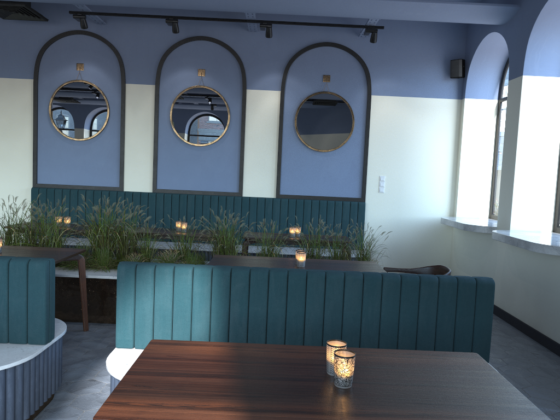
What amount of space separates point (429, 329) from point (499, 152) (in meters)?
4.78

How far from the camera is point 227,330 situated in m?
2.82

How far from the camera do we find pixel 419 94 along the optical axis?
22.8 feet

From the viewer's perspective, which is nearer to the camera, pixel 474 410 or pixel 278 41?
pixel 474 410

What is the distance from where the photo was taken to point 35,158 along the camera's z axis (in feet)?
22.8

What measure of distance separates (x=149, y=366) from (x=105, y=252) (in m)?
3.24

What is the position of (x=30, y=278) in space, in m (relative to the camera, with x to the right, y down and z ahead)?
(-1.43, 0.39, 2.79)

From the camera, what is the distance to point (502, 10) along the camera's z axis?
5.40 m

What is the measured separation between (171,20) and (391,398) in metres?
5.80

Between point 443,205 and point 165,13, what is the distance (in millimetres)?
4823

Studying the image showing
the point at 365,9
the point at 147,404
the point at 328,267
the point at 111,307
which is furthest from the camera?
the point at 365,9

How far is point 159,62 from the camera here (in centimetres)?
685

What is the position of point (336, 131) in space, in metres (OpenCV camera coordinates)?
(0.81, -1.13, 6.95)

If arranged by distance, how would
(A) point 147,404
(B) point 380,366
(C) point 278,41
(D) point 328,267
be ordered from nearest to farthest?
1. (A) point 147,404
2. (B) point 380,366
3. (D) point 328,267
4. (C) point 278,41

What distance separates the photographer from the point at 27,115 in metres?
6.92

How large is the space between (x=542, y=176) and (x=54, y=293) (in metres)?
4.94

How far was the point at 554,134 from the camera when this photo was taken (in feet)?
17.3

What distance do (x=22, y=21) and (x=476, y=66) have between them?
637cm

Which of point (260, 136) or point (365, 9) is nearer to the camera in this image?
point (365, 9)

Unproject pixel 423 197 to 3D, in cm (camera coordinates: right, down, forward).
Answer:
(208, -19, 705)

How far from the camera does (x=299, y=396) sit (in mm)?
1655

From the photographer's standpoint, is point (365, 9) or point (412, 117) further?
point (412, 117)

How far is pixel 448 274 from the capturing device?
153 inches
